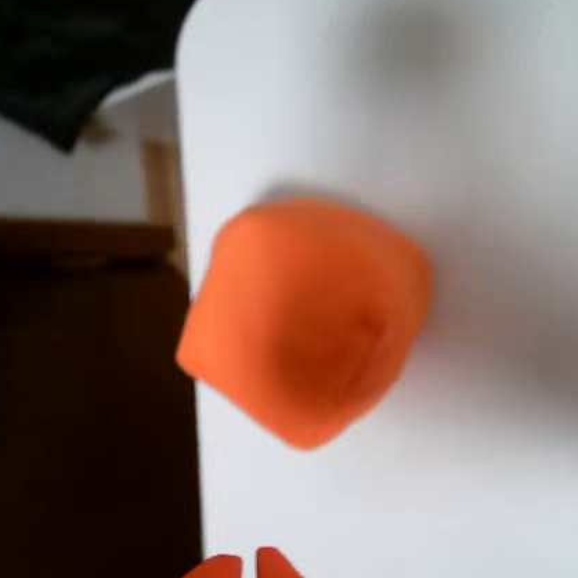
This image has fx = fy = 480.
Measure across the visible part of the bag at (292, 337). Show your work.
True size: about 8.6 cm
Opposite edges: (253, 420), (355, 209)
Size in the image = sqrt((355 - 253)^2 + (420 - 209)^2) = 234 px
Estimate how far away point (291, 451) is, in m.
0.22
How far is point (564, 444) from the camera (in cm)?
16.5
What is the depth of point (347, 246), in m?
0.16
